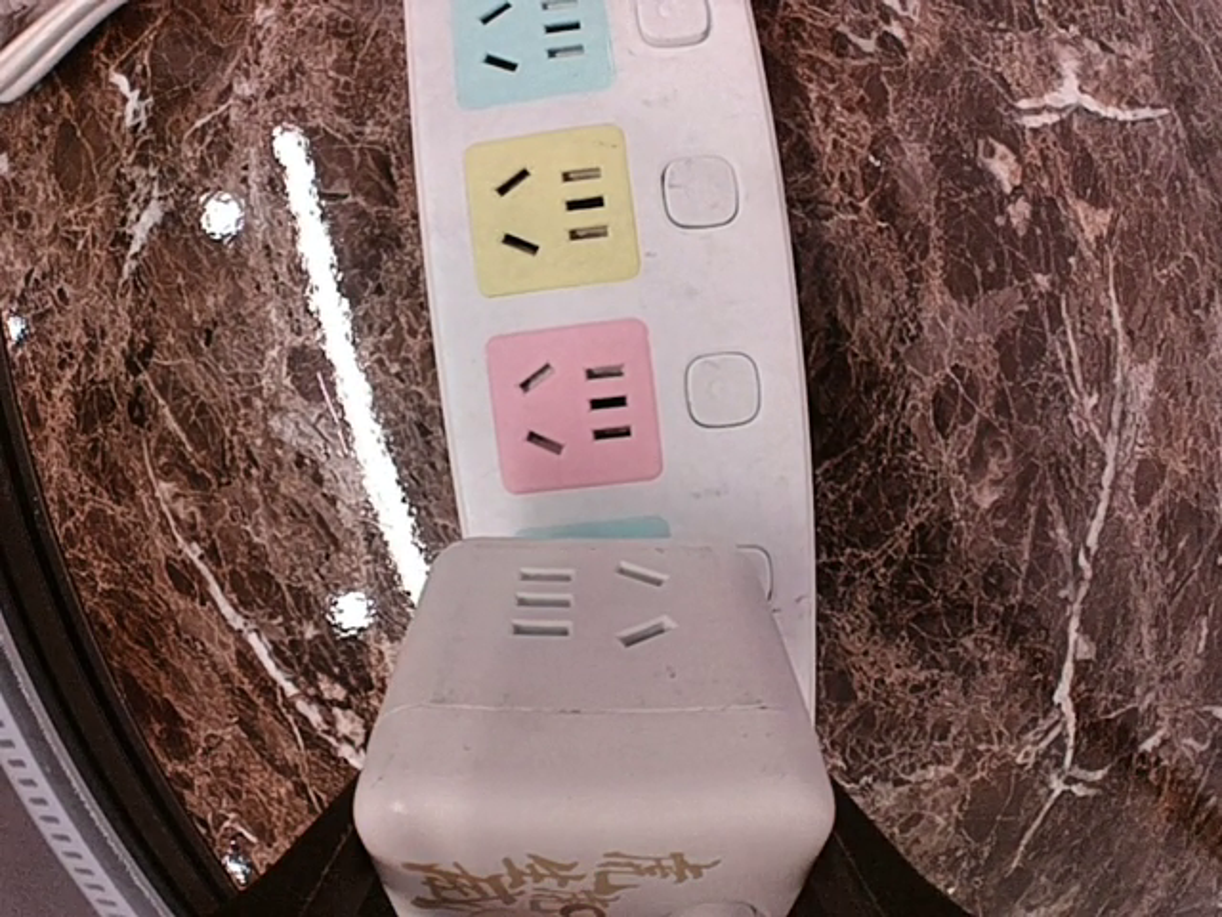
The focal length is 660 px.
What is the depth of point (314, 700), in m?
0.186
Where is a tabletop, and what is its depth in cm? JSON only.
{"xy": [993, 383], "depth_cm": 15.8}
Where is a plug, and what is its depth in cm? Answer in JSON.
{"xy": [596, 707], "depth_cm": 7.4}
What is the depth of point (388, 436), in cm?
16.9
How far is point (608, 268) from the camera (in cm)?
12.9
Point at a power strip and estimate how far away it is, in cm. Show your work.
Position in the image: (606, 249)
Opposite edges: (442, 373), (798, 341)
Span in the image = sqrt((798 - 442)^2 + (373 - 341)^2) = 357 px
Physical span ≈ 7.5 cm
Depth = focal length * physical span / span in the image = 660 * 7.5 / 357 = 13.9 cm
